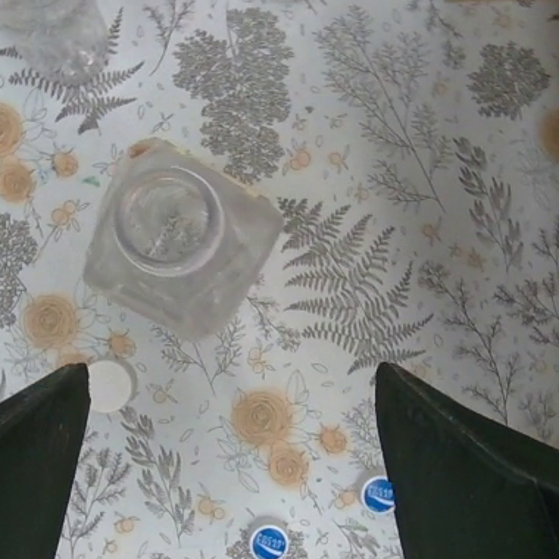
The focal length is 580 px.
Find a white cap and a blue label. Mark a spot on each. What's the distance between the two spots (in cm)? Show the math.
White cap: at (112, 383), depth ≈ 41.3 cm
Blue label: at (269, 542), depth ≈ 41.7 cm
Offset in the image plane ≈ 16.2 cm
Depth offset = 41.7 - 41.3 = 0.4 cm
Distance = √(offset in the image plane² + depth offset²) = √(16.2² + 0.4²) = 16.2 cm
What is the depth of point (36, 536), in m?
0.112
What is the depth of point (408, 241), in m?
0.434
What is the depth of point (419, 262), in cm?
43.4
